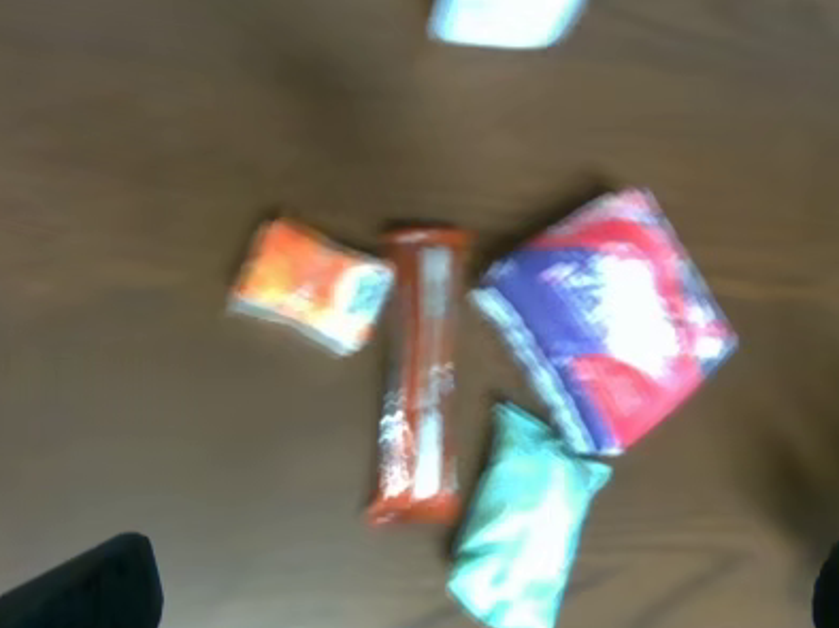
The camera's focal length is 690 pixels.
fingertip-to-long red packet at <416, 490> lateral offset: 1.5 inches left
